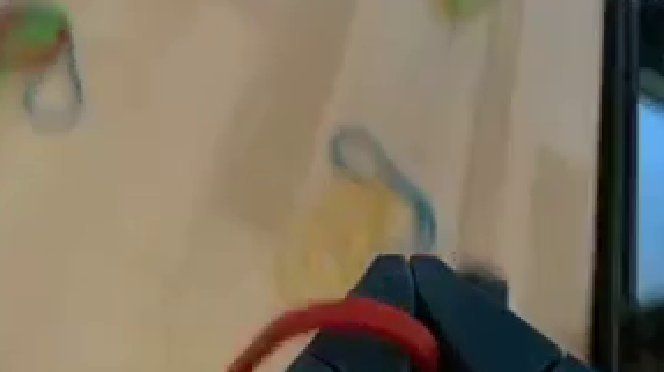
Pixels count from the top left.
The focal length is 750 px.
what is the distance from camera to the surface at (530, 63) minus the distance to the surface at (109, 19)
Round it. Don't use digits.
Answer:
Twelve centimetres
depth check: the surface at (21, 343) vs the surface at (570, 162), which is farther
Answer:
The surface at (570, 162)
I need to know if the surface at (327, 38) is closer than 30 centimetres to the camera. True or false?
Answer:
False
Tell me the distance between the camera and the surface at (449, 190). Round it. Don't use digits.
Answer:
Forty-four centimetres
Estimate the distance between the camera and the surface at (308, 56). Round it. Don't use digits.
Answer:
Forty-five centimetres
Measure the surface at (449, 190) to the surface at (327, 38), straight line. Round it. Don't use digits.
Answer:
Twelve centimetres
